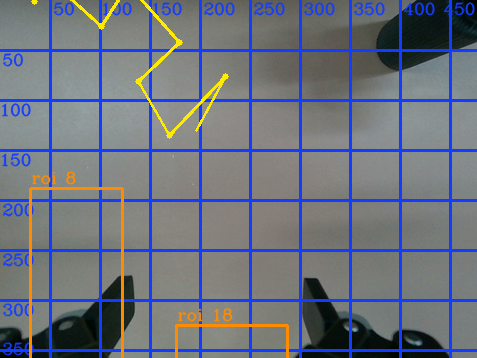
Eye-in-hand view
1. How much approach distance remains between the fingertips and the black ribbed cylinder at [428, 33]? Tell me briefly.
Close to 10.3 inches.
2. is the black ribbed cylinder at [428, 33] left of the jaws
nope
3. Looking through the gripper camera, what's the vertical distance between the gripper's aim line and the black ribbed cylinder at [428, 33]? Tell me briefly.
Approximately 9.3 inches up.
